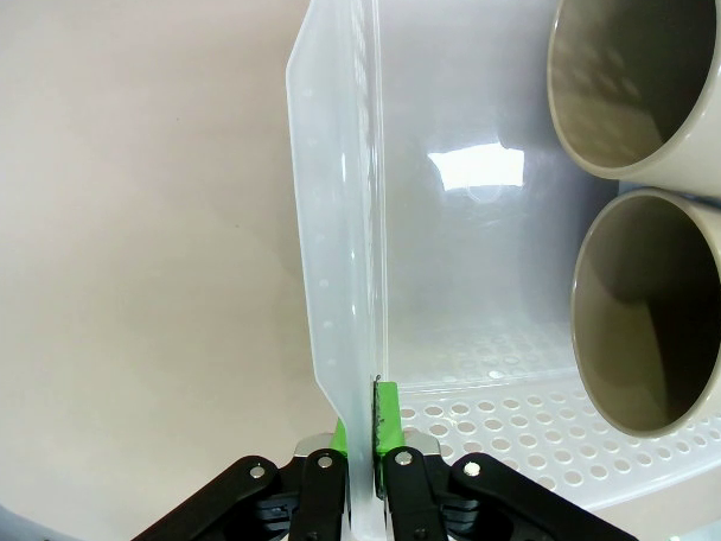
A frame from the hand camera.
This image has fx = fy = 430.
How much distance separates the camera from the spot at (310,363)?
204 millimetres.
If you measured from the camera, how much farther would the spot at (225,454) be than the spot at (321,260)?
141 millimetres.
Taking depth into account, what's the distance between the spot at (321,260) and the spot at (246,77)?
106 millimetres.
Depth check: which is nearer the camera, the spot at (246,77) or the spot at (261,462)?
The spot at (261,462).
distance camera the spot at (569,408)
186 millimetres.
